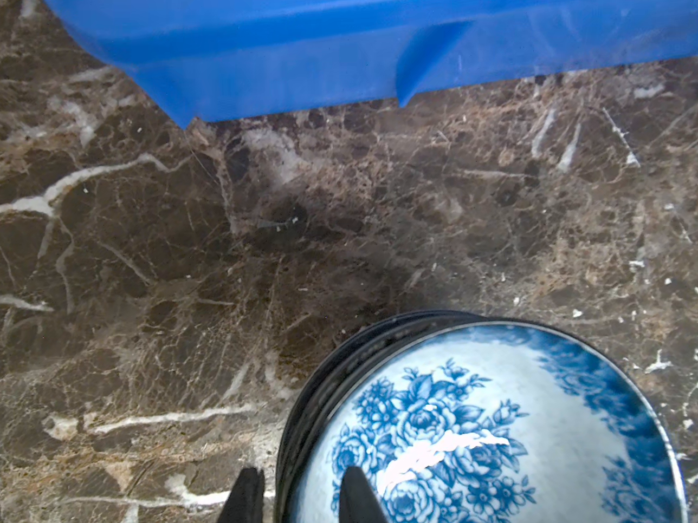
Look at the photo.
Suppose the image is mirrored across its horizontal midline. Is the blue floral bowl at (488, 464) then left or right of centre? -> Right
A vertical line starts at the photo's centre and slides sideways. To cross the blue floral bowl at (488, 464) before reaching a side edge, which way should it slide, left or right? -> Right
